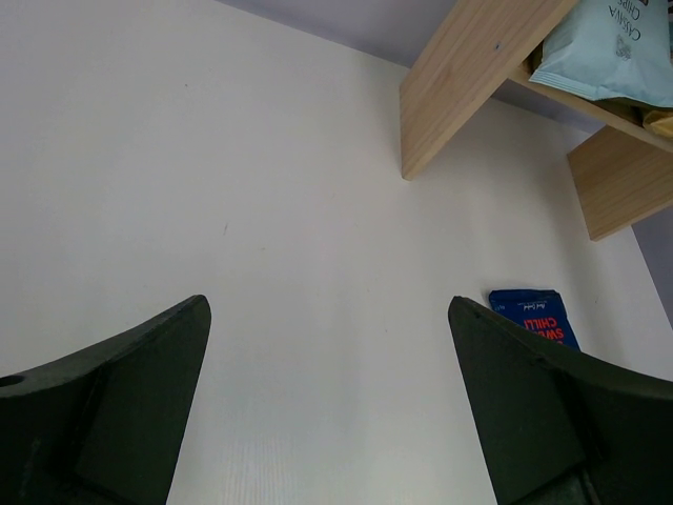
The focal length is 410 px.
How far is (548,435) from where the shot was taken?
83mm

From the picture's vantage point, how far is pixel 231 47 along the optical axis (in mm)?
581

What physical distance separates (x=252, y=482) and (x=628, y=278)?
0.708m

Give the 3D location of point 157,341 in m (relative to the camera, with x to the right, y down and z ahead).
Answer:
(-0.046, 0.022, 0.104)

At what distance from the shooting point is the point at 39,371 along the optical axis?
3.19 inches

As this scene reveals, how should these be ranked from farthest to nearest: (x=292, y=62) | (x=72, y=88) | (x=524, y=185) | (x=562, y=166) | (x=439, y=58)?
1. (x=562, y=166)
2. (x=524, y=185)
3. (x=292, y=62)
4. (x=439, y=58)
5. (x=72, y=88)

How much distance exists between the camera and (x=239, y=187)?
48.6 centimetres

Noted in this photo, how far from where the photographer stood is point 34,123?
0.422m

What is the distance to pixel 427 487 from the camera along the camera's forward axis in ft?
1.379

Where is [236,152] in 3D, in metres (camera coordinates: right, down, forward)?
(-0.126, -0.129, 0.506)

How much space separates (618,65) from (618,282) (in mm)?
422

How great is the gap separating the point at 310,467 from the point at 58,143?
416 millimetres

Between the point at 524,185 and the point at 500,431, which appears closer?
the point at 500,431

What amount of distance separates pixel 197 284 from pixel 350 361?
18.2 cm

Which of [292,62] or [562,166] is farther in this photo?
[562,166]

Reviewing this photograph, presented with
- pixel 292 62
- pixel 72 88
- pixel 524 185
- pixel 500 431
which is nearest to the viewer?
pixel 500 431

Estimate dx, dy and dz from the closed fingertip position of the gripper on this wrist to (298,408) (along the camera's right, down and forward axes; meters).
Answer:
(-0.038, 0.131, 0.255)

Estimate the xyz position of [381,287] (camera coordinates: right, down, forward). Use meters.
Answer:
(0.053, 0.038, 0.504)

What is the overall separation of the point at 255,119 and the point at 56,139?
22.6 centimetres

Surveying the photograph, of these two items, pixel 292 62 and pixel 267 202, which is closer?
pixel 267 202

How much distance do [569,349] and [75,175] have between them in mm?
468

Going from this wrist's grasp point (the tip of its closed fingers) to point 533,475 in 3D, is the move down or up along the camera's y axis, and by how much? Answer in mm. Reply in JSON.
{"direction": "down", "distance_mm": 29}

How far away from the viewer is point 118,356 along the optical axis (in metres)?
0.089

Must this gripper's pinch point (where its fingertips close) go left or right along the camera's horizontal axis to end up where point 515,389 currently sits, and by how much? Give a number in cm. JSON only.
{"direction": "right", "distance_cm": 4.5}

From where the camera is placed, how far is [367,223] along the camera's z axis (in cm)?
53.9

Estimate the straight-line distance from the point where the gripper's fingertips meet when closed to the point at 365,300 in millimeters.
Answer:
342

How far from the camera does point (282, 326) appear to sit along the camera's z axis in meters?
0.434
